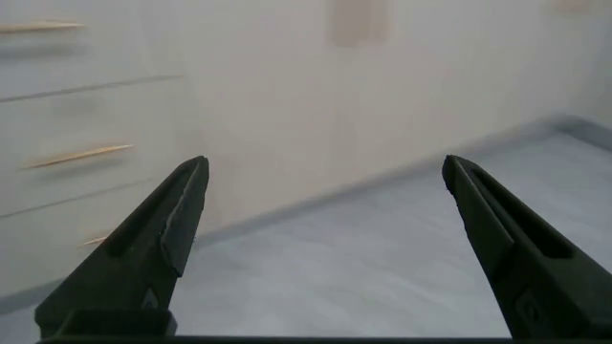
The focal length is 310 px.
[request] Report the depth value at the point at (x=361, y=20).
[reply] 32.0 in
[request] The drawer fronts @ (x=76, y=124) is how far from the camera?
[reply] 25.0 in
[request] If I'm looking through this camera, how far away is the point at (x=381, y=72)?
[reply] 37.3 in
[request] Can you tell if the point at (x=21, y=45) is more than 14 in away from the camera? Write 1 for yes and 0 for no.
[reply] 1
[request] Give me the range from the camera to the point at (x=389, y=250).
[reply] 38.3 in
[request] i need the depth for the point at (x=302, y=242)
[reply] 38.7 in
